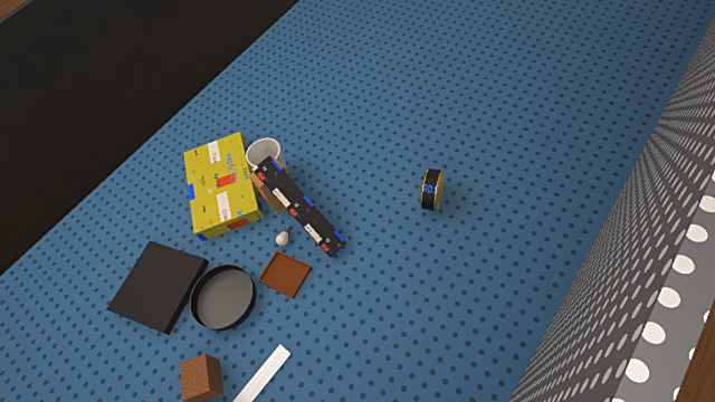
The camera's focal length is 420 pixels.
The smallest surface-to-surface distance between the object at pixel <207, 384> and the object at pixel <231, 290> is 5.1 centimetres.
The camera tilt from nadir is 32°.
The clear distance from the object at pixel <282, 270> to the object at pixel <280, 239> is 1.2 centimetres.
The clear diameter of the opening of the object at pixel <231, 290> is 13.0 centimetres.
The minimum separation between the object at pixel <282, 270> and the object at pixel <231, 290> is 0.8 centimetres.
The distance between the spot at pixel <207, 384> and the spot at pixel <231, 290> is 19.2 centimetres.
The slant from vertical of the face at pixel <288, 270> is 90°.
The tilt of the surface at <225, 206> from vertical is 90°.
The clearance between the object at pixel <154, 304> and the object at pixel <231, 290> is 1.6 centimetres.
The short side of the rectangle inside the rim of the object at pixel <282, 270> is 6.6 centimetres.
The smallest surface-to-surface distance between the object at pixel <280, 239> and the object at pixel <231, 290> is 8.5 centimetres.
